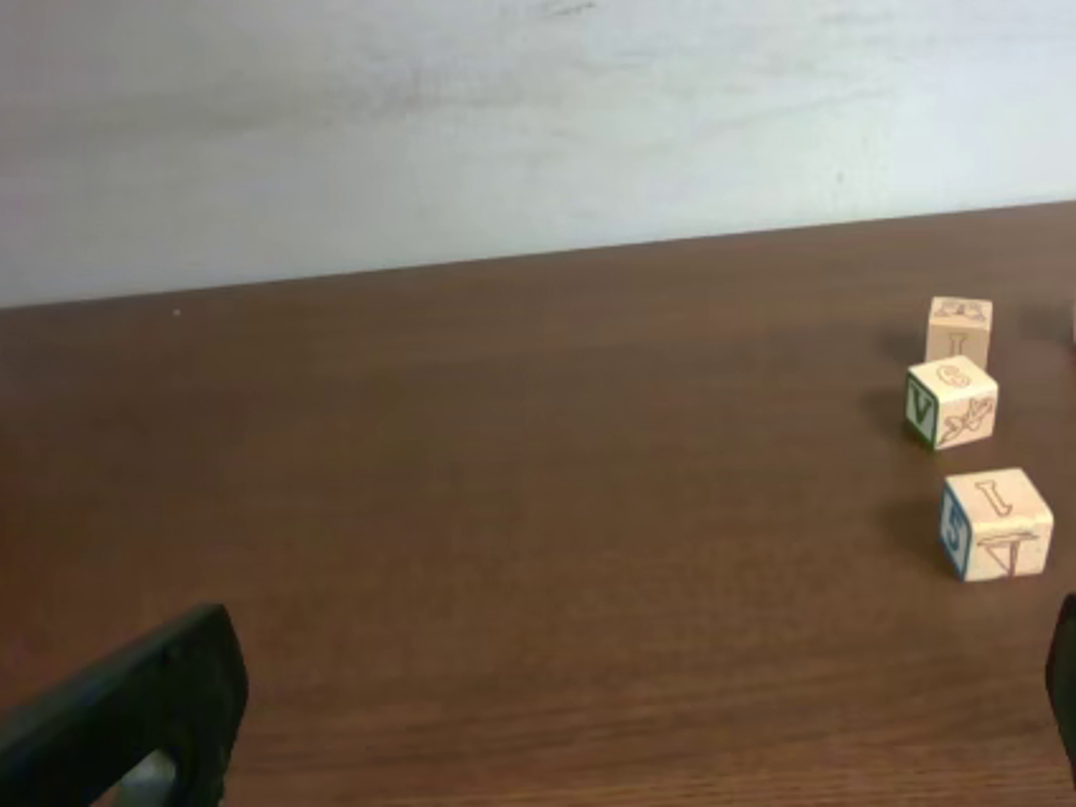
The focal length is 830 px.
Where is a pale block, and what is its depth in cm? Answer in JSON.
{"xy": [996, 526], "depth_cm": 31.0}
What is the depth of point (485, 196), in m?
0.626
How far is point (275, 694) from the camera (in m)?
0.312
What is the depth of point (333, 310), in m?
0.597
